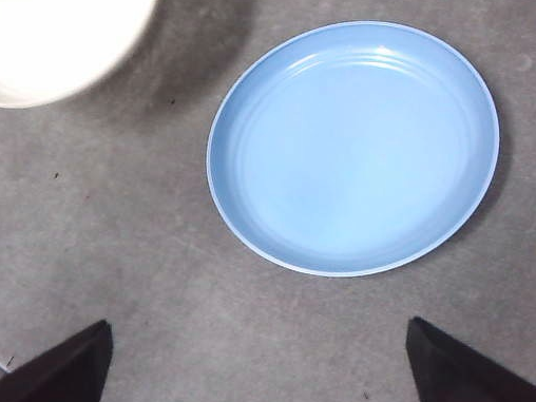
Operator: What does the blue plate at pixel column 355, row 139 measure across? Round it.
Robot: about 20 cm
